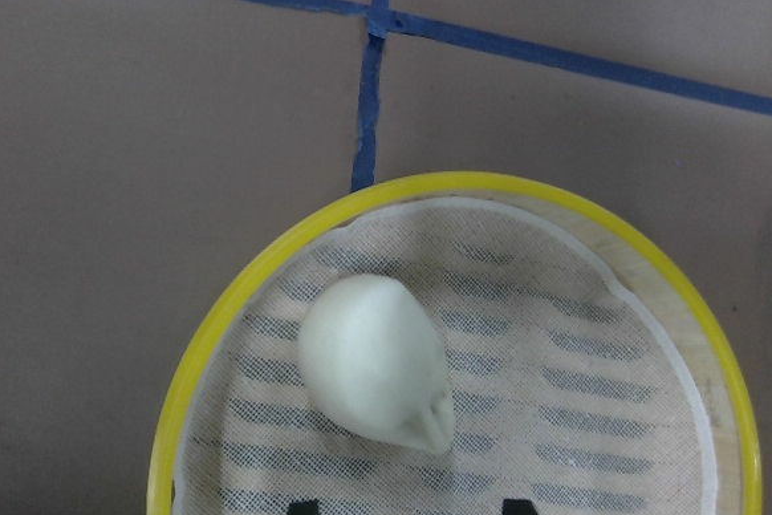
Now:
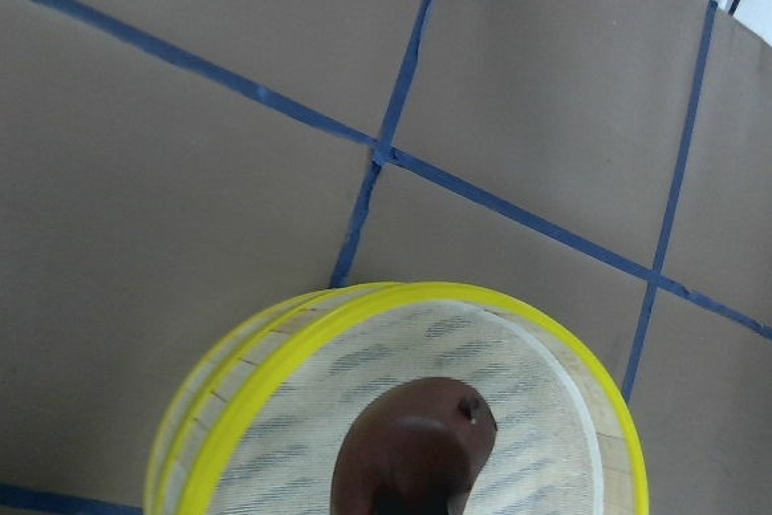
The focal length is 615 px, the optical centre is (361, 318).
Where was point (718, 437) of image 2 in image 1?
out of view
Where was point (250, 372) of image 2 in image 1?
moved
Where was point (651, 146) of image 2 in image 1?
out of view
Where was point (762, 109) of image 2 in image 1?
out of view
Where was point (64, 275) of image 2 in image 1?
[194, 302]
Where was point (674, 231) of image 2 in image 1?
out of view
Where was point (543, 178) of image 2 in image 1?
[692, 56]
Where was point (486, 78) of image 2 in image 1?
out of view
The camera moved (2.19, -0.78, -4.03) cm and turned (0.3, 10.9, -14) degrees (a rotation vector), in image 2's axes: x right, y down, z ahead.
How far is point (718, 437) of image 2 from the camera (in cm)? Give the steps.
In image 1: out of view, so can't triangulate
Depth ≈ 46.7 cm
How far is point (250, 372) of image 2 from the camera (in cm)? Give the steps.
In image 1: it moved, so can't triangulate
Depth ≈ 22.1 cm
